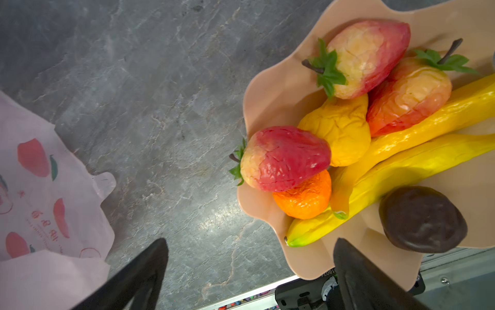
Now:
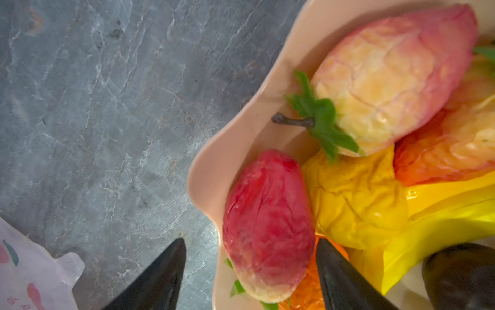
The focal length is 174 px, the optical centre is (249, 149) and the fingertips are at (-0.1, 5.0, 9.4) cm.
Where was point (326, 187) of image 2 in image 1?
[324, 116]
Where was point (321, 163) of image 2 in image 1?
[322, 106]
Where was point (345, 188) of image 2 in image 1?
[335, 116]
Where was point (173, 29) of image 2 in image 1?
[237, 13]
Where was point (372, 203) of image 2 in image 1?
[349, 123]
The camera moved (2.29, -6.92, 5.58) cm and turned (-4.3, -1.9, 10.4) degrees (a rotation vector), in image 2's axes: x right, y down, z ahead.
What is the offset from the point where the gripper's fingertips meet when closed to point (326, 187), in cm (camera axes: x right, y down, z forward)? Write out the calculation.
Same point in image 1: (324, 116)
Lens distortion: small
With the camera's turn undone = (324, 116) rotated by (4.3, 1.9, -10.4) degrees = (324, 88)
Shift in y = 88 - 187 = -99 px
Pixels from centre = 88 - 149 = -61 px
Depth = (focal length * move down - pixels from centre * move ahead) / shift = (174 * (-6.92) - (-61) * 5.58) / (-99) = (-1204.08 - (-340.38)) / (-99) = -863.7 / (-99) = 8.7 cm
Right of the camera = (x - centre x) * depth / focal length = (326 - 249) * 8.7 / 174 = 3.9 cm
Down from the camera = (y - centre y) * depth / focal length = (187 - 149) * 8.7 / 174 = 1.9 cm
Offset = (right, down, depth) - fingertips = (3.9, 1.9, 8.7) - (-0.1, 5.0, 9.4) = (4.0, -3.1, -0.7) cm
Between the fingers? no
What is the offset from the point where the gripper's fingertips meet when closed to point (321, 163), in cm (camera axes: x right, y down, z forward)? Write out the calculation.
Same point in image 1: (322, 106)
Lens distortion: small
With the camera's turn undone = (322, 106) rotated by (4.3, 1.9, -10.4) degrees = (320, 78)
Shift in y = 78 - 163 = -85 px
Pixels from centre = 78 - 149 = -71 px
Depth = (focal length * move down - pixels from centre * move ahead) / shift = (174 * (-6.92) - (-71) * 5.58) / (-85) = (-1204.08 - (-396.18)) / (-85) = -807.9 / (-85) = 9.5 cm
Right of the camera = (x - centre x) * depth / focal length = (321 - 249) * 9.5 / 174 = 3.9 cm
Down from the camera = (y - centre y) * depth / focal length = (163 - 149) * 9.5 / 174 = 0.8 cm
Offset = (right, down, depth) - fingertips = (3.9, 0.8, 9.5) - (-0.1, 5.0, 9.4) = (4.0, -4.2, 0.1) cm
Between the fingers? no
